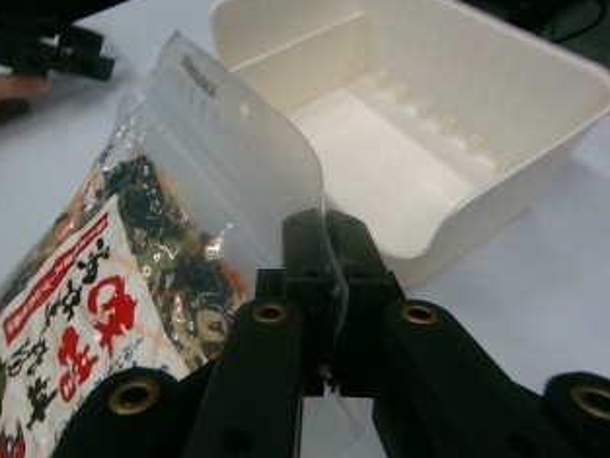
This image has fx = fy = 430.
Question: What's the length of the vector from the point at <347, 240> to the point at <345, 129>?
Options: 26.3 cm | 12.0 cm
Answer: 26.3 cm

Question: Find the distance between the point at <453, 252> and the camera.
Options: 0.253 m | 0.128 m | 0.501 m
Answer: 0.253 m

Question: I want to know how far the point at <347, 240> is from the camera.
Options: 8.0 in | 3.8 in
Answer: 3.8 in

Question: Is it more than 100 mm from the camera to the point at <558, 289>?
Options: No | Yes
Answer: Yes

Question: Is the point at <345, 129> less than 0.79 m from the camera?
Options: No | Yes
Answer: Yes

